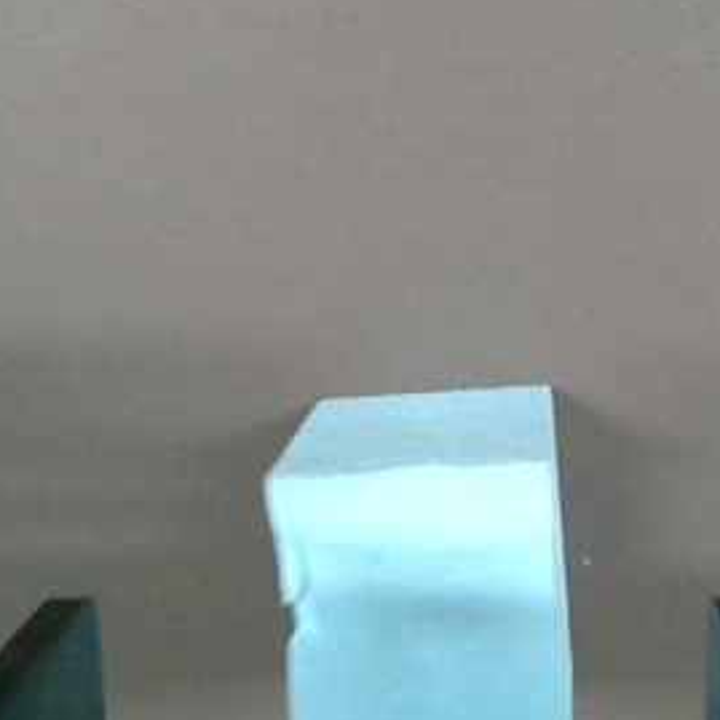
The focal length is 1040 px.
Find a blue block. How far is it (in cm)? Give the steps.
Location: (418, 574)
Edges: (278, 585), (566, 565)
Span in the image = sqrt((566 - 278)**2 + (585 - 565)**2) = 289 px
Real span ~ 5.4 cm
Depth = focal length * real span / span in the image = 1040 * 5.4 / 289 = 19.4 cm
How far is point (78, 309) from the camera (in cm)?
25.8
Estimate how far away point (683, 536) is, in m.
0.262
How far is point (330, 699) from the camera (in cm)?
19.6
